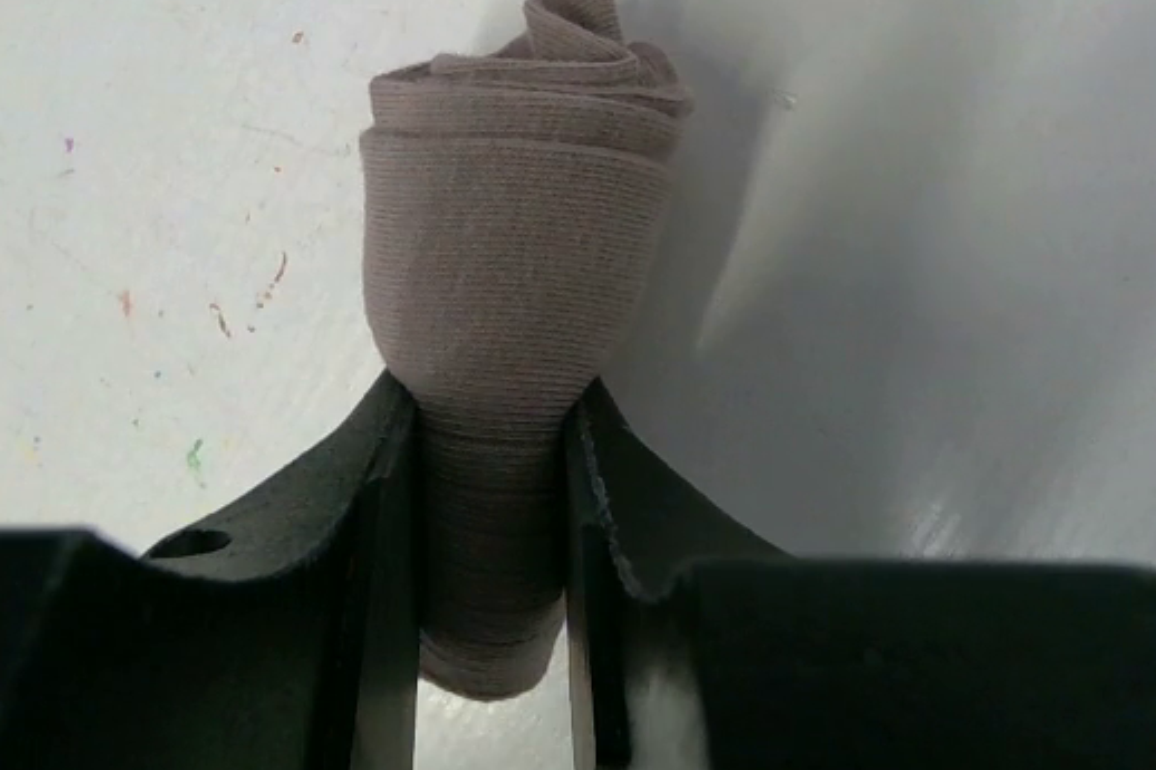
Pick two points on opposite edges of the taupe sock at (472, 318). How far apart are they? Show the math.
True span: about 3.6 cm
Endpoints: (364, 291), (608, 352)
Span in pixels = sqrt((608 - 364)^2 + (352 - 291)^2) = 252 px
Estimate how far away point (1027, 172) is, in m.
0.135
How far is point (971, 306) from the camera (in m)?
0.138
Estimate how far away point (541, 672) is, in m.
0.131
